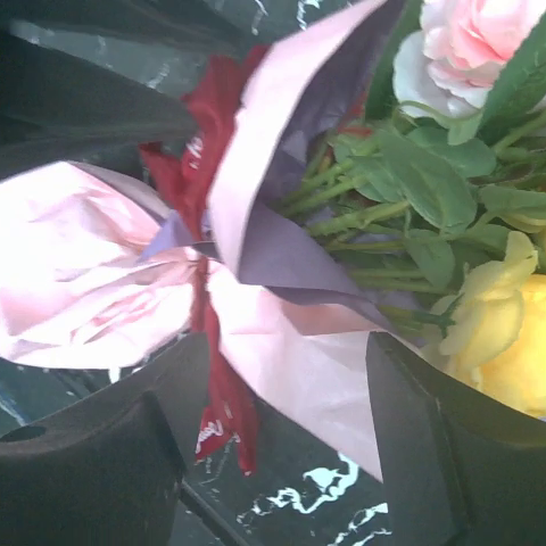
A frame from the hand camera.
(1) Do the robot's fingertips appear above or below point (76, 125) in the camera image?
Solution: The robot's fingertips appear below point (76, 125) in the camera image.
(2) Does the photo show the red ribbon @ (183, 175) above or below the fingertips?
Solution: In the photo, the red ribbon @ (183, 175) is above the fingertips.
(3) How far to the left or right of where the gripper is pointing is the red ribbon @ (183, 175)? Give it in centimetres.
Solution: It's 4.1 centimetres left.
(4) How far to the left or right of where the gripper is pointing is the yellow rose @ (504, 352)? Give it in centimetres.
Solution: It's 6.6 centimetres right.
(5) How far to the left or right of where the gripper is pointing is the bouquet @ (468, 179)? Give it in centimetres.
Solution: It's 6.1 centimetres right.
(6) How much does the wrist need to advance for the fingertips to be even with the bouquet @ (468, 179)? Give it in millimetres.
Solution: That'd be 34 millimetres.
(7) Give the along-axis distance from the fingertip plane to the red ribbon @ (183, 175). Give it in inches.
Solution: 3.8 inches more.
